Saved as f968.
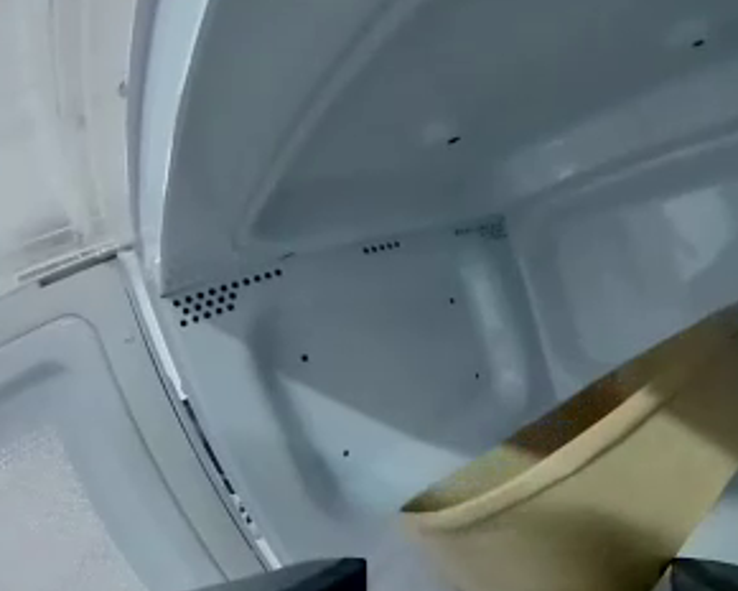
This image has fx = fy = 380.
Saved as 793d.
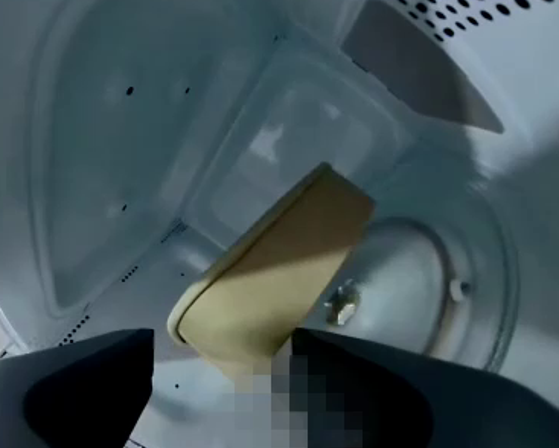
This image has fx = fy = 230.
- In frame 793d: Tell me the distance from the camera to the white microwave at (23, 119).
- roughly 4.9 cm
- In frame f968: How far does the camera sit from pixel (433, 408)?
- roughly 27.4 cm
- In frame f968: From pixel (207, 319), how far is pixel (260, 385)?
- roughly 4.3 cm
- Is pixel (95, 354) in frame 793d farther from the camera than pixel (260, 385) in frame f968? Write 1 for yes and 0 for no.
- 0
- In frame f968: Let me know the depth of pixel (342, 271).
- roughly 24.8 cm
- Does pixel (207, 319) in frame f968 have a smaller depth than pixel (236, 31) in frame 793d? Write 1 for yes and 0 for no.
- 0
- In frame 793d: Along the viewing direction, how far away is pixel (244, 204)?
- roughly 32.0 cm
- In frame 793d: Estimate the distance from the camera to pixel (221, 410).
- roughly 19.6 cm
